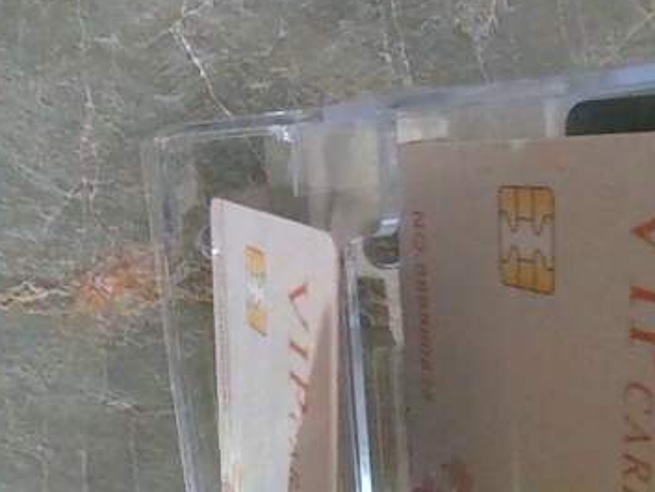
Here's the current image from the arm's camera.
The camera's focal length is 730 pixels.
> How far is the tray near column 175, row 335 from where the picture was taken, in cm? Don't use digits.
thirteen centimetres
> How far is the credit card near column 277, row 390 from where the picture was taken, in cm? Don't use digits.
nine centimetres
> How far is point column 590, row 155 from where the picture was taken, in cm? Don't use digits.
seven centimetres
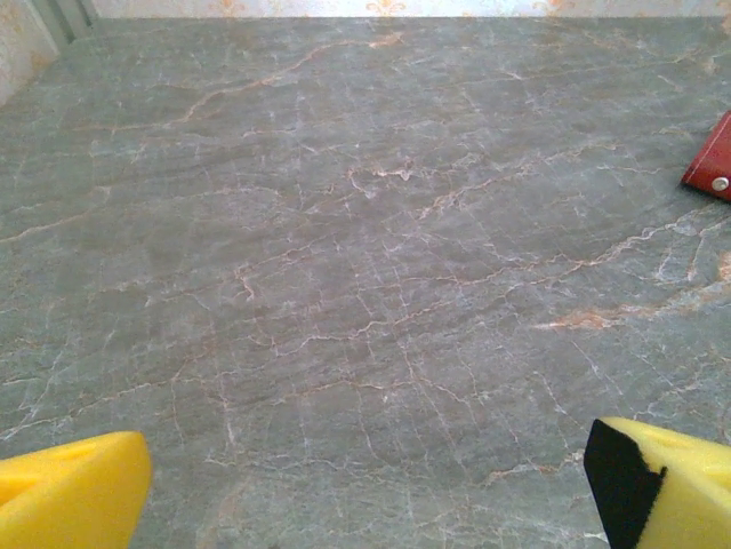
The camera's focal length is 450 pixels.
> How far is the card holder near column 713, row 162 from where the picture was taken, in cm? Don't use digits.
twenty-three centimetres
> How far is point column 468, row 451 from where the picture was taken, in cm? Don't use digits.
sixteen centimetres
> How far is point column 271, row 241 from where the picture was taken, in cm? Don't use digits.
twenty-three centimetres
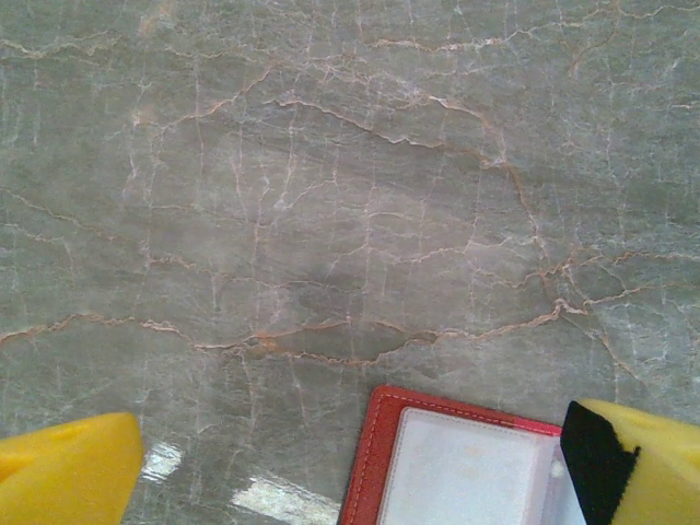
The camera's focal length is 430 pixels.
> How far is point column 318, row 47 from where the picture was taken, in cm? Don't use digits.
eighteen centimetres
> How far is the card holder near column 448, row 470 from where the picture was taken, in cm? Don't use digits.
seventeen centimetres
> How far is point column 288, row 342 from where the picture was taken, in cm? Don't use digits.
seventeen centimetres
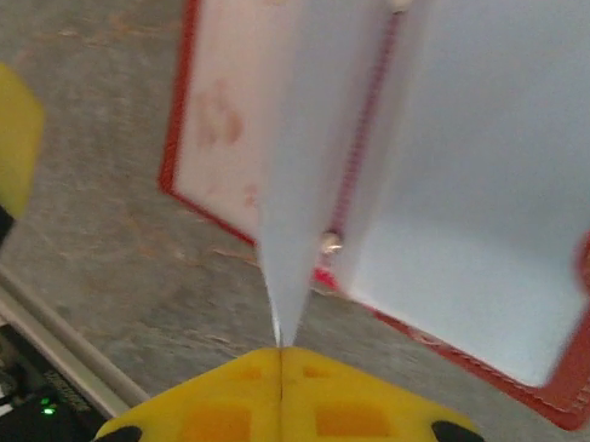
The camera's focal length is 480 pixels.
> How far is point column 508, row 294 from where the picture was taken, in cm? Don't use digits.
twelve centimetres
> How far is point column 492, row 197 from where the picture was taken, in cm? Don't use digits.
eleven centimetres
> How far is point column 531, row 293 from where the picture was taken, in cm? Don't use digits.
twelve centimetres
